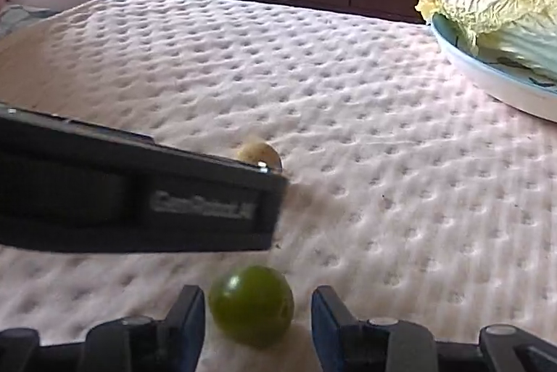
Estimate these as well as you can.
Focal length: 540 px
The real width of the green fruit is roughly 1.0 in.
